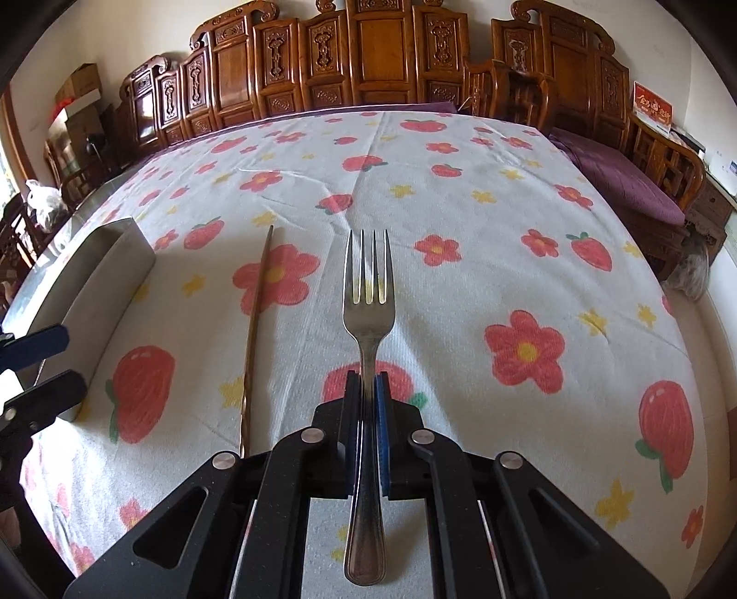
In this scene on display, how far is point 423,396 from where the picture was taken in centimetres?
14.1

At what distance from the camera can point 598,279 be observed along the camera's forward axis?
0.177m

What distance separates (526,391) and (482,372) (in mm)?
28

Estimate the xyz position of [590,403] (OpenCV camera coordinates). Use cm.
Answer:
(13.2, 5.5, 12.2)

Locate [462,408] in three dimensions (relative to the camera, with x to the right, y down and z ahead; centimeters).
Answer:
(4.9, 5.0, 13.4)

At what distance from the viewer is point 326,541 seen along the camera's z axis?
0.324ft

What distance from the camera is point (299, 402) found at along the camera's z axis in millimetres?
143

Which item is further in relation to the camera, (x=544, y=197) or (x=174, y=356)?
(x=544, y=197)

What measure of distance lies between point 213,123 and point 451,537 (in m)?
1.626

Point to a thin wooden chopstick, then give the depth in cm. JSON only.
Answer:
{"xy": [254, 317], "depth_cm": 18.0}

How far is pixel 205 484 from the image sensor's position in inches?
2.14

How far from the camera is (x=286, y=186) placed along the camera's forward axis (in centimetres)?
29.0

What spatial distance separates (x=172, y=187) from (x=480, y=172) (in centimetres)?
46.9

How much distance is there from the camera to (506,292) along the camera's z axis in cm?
17.6

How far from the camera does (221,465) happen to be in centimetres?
6.2

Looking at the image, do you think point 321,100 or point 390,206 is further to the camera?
point 321,100

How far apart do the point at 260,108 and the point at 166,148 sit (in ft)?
2.244

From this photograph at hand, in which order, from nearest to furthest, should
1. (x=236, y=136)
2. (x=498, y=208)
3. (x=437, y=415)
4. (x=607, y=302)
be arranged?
1. (x=437, y=415)
2. (x=607, y=302)
3. (x=498, y=208)
4. (x=236, y=136)
